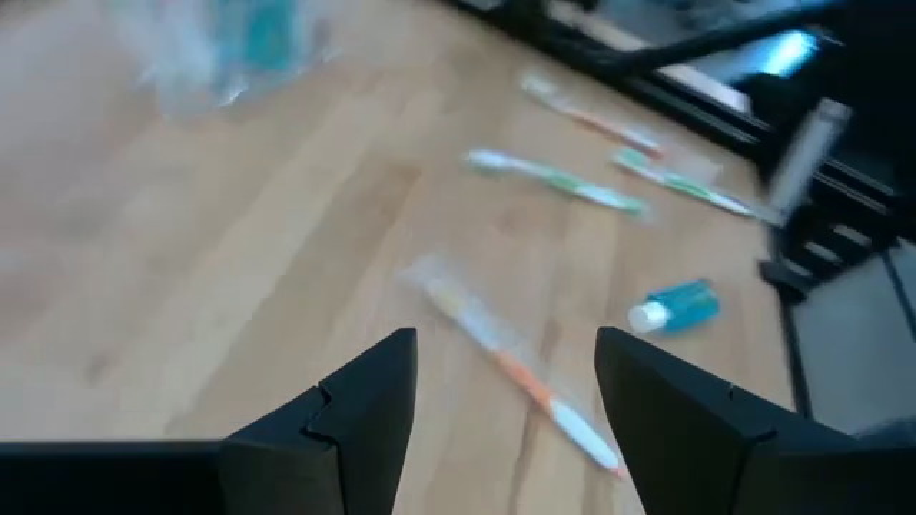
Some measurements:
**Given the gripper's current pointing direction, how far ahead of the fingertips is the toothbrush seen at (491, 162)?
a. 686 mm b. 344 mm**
b

